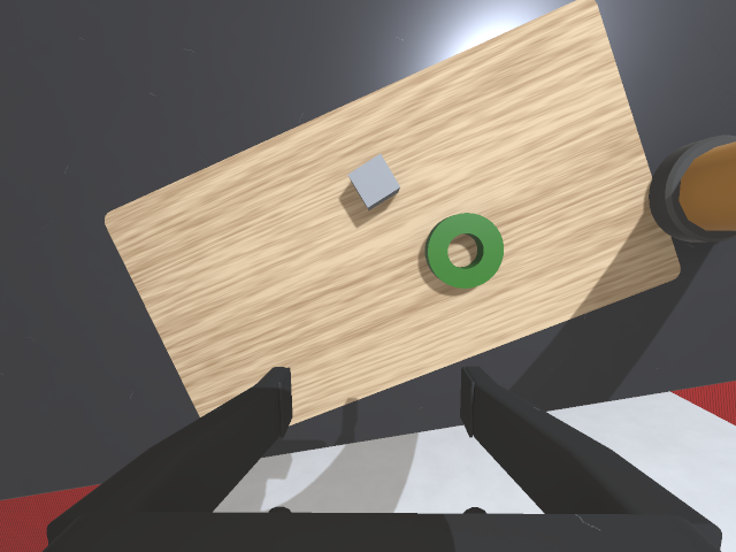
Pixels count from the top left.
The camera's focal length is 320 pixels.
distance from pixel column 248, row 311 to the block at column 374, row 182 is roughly eighteen centimetres
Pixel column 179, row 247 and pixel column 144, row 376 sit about fourteen centimetres from each other.
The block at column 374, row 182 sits twenty-seven centimetres from the camera.
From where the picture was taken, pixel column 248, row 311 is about thirty-two centimetres away.
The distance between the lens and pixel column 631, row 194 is thirty centimetres.
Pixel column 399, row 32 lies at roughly twenty-nine centimetres from the camera.
